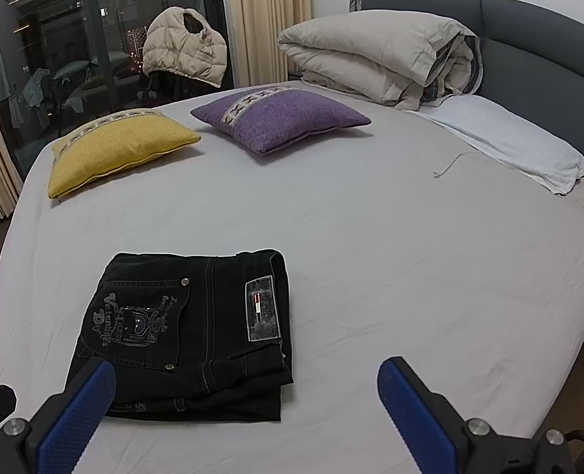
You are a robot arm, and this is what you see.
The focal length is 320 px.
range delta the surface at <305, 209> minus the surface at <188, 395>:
31.5 cm
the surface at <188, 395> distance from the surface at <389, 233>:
41.2 cm
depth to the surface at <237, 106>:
85.4 cm
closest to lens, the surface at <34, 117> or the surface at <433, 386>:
The surface at <433, 386>
